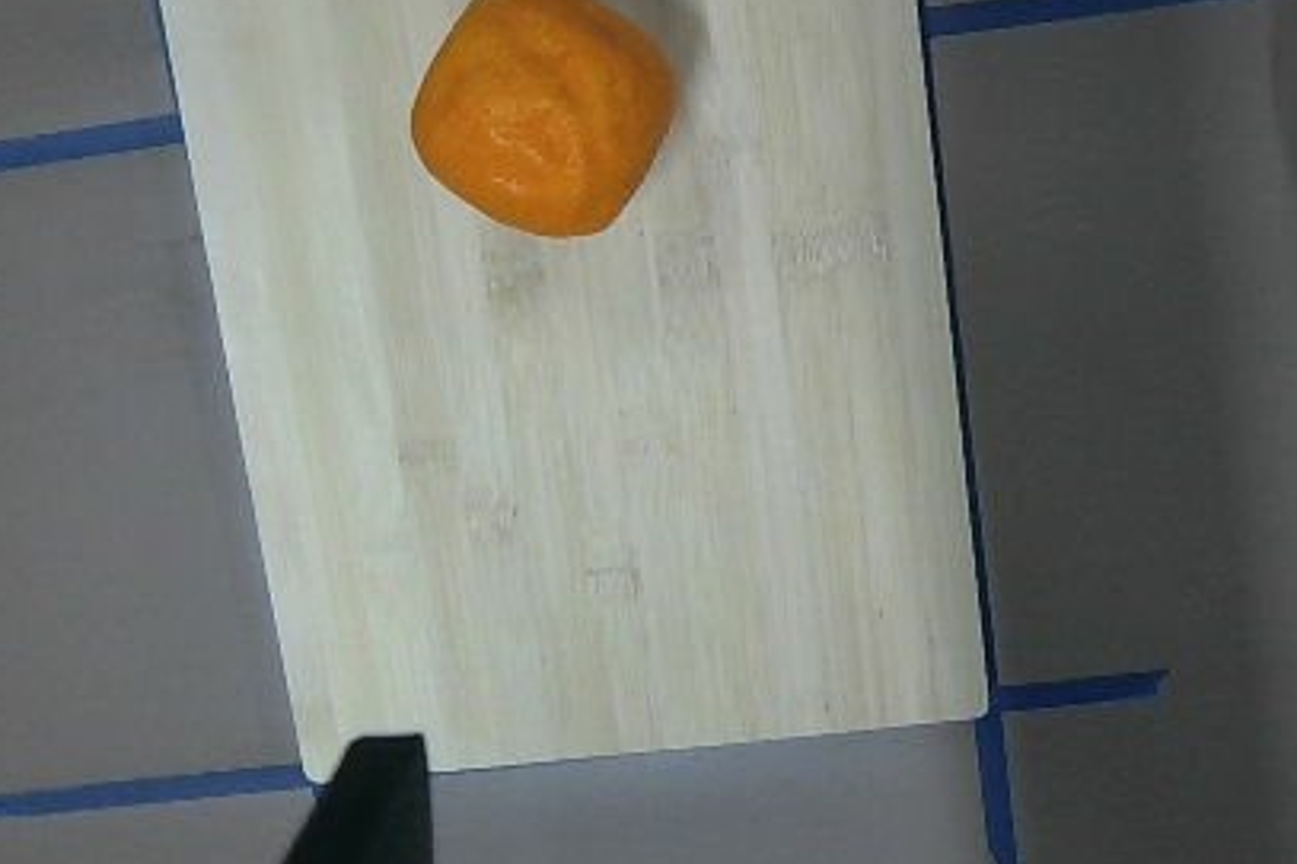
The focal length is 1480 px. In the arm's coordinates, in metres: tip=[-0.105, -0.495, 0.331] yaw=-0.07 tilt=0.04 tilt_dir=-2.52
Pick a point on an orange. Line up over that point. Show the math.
Orange: at (543, 106)
Spot straight below the gripper: (827, 282)
Gap right in the image ≈ -0.078 m
Gap up in the image ≈ 0.062 m
Image right, in the arm's axes = (cos(yaw), sin(yaw)) = (cos(-0.07), sin(-0.07)) = (0.998, -0.070)
Image up, in the arm's axes = (-sin(yaw), cos(yaw)) = (0.070, 0.998)
Move = gap right · image right + gap up · image up = -0.078 · (0.998, -0.070) + 0.062 · (0.070, 0.998) = (-0.074, 0.067) m
New position = tip + move = (-0.105, -0.495) + (-0.074, 0.067) = (-0.179, -0.428) m
Distance to move = √((-0.074)² + 0.067²) = 0.100 m
Lined up to begin with (within 0.02 m)? 0.100 ≥ 0.02, so no
